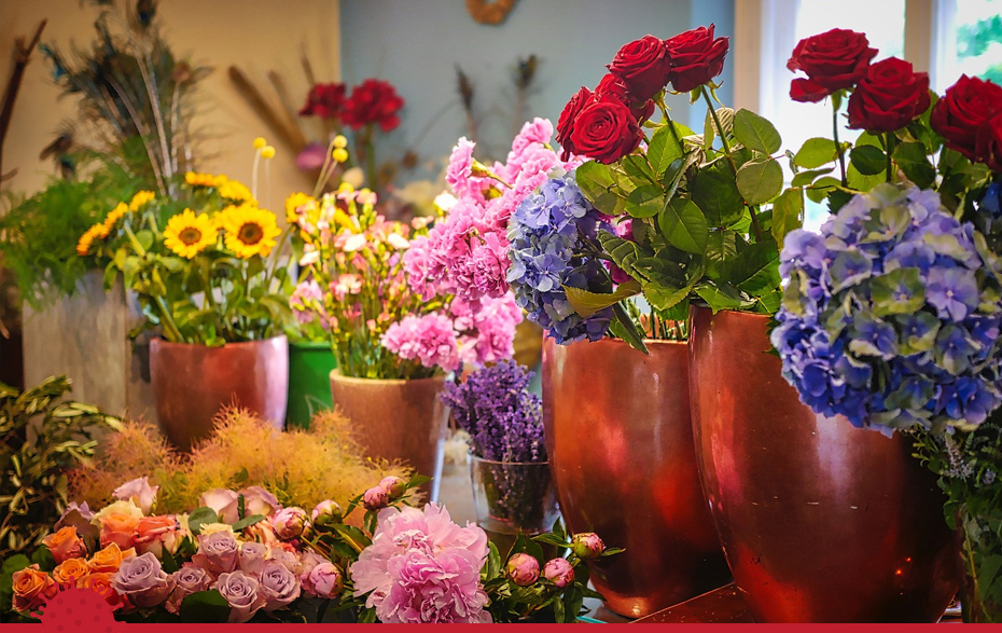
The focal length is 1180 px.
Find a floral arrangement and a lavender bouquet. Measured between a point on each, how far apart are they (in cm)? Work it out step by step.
Floral arrangement: at (301, 563), depth ≈ 127.1 cm
Lavender bouquet: at (504, 449), depth ≈ 147.2 cm
Gap in the image plane ≈ 24.2 cm
Depth gap = 147.2 - 127.1 = 20.1 cm
Straight-line distance = sqrt(gap in the image plane^2 + depth gap^2) = sqrt(24.2^2 + 20.1^2) = 31.5 cm
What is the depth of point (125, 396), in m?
2.081
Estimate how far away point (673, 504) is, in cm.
119.5
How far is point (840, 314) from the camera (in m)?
0.900
